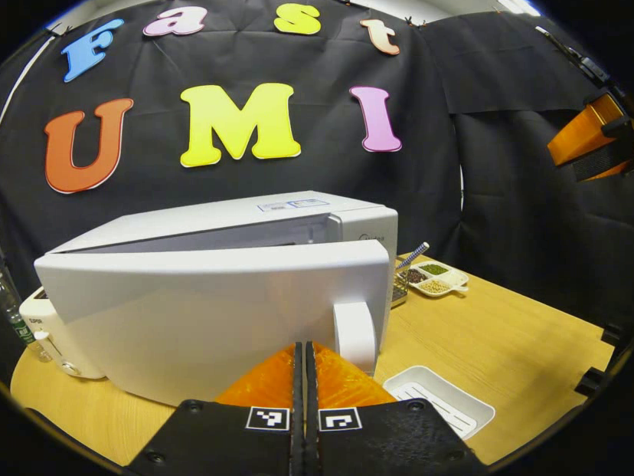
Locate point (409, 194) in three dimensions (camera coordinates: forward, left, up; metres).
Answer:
(0.780, -0.314, 0.168)

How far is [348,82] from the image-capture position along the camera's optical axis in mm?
683

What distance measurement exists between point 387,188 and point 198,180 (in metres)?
0.578

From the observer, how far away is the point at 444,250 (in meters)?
0.852

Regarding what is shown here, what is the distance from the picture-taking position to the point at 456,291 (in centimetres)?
48.5

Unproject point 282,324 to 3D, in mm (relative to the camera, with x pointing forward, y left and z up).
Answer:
(140, 21, -60)

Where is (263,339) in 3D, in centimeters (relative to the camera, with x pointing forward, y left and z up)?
(14.1, 3.4, -7.3)

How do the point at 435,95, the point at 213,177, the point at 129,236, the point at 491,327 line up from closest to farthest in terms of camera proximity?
the point at 129,236 → the point at 491,327 → the point at 213,177 → the point at 435,95

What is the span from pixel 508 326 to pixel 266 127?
809mm

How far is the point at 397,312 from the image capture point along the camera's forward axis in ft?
1.455

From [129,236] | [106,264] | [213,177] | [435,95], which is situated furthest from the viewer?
[435,95]

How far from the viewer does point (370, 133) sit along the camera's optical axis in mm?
723

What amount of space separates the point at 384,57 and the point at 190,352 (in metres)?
1.107

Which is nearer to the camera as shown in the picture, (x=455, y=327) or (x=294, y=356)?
(x=294, y=356)

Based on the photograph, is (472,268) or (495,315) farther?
(472,268)

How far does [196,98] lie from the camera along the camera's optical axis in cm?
52.8

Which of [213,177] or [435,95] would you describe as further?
[435,95]

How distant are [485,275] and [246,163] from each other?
0.992 metres

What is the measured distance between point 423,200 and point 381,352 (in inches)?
25.16

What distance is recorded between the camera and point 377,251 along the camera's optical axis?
14.3 cm

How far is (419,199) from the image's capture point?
0.789 m

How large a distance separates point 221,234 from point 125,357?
6.22 inches

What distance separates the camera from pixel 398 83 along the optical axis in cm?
70.2
